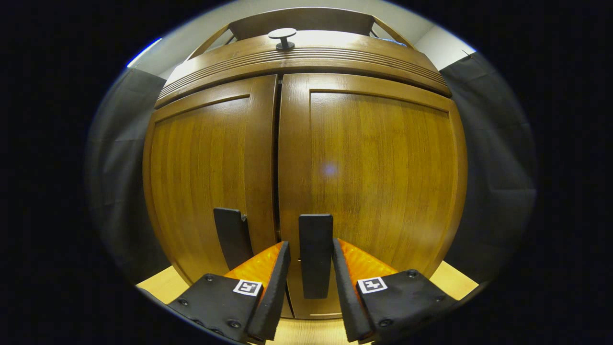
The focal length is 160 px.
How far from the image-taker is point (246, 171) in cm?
16.0

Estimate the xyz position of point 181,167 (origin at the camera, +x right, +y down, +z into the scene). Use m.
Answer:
(-0.181, -0.014, 0.164)

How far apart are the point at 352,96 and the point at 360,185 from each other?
0.376 ft

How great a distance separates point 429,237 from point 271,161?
0.253 meters

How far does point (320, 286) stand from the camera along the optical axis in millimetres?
128

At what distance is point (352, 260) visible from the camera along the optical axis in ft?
0.313

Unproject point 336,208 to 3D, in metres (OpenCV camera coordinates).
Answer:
(0.031, 0.039, 0.157)

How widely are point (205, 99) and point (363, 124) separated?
21.3 centimetres

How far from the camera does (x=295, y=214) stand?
158 mm

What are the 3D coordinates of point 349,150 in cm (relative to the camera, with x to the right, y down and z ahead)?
(4.4, -3.1, 15.3)

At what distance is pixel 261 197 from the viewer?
0.160m

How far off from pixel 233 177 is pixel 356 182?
138mm

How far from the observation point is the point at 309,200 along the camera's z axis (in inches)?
6.17

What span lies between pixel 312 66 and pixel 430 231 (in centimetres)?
30.5

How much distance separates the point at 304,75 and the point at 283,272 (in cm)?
22.7

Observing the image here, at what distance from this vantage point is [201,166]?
0.163 m

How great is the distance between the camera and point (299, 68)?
0.491 ft

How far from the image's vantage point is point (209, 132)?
0.519 feet
